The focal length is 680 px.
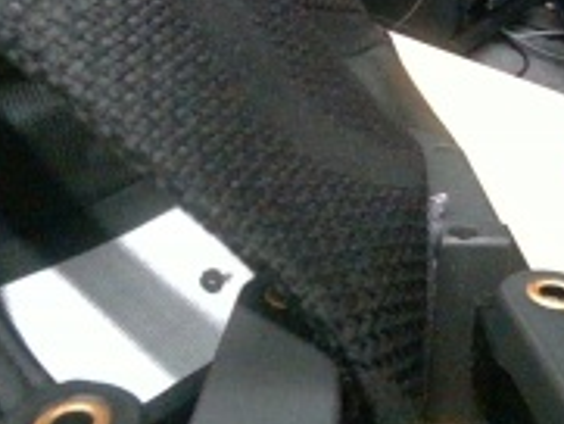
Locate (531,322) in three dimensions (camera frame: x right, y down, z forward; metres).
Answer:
(0.025, 0.011, 0.067)

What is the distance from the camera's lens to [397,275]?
80 millimetres

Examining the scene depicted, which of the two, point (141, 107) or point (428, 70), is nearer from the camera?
point (141, 107)

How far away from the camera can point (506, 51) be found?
6.631ft

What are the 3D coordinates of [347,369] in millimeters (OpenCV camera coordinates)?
(7, 16, 72)

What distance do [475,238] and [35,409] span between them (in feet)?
0.170

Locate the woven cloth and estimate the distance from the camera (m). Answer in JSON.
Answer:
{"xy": [172, 20], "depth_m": 0.070}

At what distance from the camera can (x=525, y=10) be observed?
82.81 inches

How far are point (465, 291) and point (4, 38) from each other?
58mm

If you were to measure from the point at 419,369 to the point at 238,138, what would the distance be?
1.35 inches

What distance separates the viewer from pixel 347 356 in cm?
7.2

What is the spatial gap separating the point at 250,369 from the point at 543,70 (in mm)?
2060

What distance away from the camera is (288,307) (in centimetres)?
7.2

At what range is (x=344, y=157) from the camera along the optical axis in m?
0.082

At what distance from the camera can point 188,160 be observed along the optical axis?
0.222 ft

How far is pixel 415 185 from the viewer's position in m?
0.091
